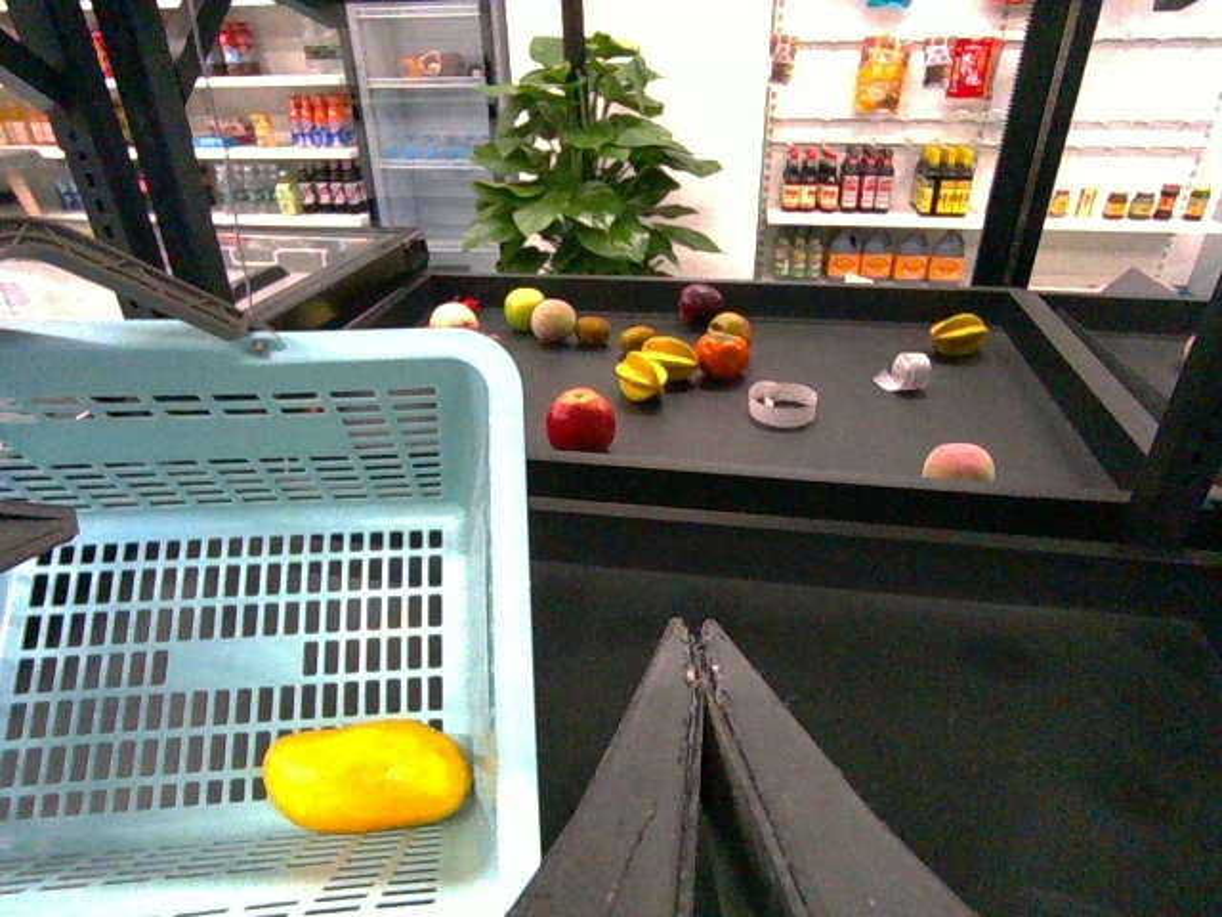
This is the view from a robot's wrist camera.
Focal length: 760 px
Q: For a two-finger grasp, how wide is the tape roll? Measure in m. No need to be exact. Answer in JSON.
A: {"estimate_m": 0.10}
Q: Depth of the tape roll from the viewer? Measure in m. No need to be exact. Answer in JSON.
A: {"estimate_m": 1.13}
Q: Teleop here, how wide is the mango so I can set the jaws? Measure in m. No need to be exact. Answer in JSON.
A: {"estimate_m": 0.06}
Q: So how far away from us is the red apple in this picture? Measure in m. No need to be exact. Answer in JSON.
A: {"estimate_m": 1.00}
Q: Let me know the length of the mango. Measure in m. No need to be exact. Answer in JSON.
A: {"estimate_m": 0.12}
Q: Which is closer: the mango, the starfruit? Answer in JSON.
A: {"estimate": "mango"}
